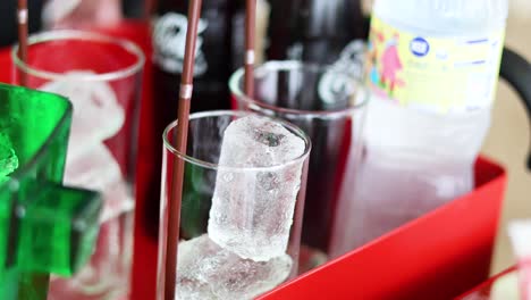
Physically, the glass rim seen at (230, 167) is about 6.7 cm in length.
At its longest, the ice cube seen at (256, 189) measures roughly 6.3 cm.
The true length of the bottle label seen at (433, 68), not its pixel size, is 6.8 cm.
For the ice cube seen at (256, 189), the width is 3.7 cm.
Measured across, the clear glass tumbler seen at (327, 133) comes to 7.2 cm.
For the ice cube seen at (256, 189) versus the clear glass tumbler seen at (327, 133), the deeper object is the clear glass tumbler.
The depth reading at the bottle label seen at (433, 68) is 66.5 cm.
